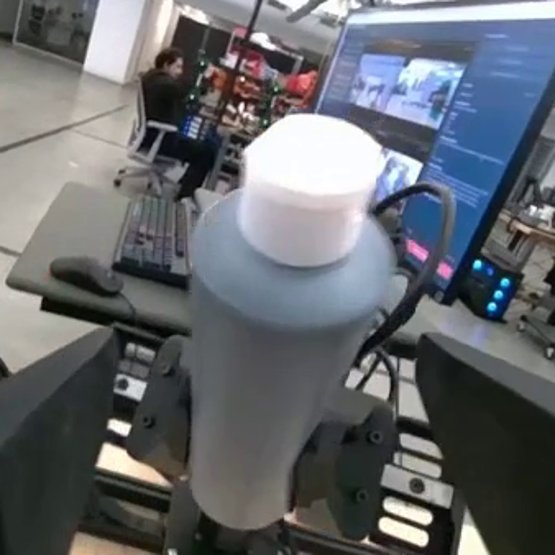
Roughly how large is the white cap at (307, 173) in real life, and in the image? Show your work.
True size ≈ 3.5 cm
Opposite edges: (278, 262), (327, 117)
Size in pixels = sqrt((327 - 278)^2 + (262 - 117)^2) = 153 px
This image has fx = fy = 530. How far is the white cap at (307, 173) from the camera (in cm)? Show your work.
Depth = focal length * true size / size in pixels = 530 * 3.5 / 153 = 12.1 cm
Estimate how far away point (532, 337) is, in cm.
447.7
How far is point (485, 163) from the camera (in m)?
0.712
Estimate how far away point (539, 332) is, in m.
4.405
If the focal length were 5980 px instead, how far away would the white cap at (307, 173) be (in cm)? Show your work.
Depth = focal length * true size / size in pixels = 5980 * 3.5 / 153 = 136.8 cm
